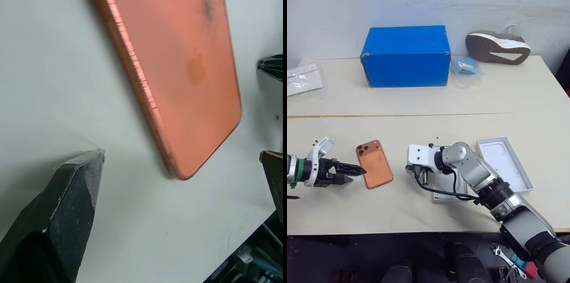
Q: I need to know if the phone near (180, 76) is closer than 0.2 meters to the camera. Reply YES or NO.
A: YES
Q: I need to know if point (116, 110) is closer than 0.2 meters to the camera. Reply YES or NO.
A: YES
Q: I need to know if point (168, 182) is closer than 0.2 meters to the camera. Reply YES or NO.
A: YES
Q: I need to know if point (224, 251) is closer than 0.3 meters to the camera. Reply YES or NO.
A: YES
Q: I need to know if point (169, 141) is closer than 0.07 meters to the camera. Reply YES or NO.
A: NO
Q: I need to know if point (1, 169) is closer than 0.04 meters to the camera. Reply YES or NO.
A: NO
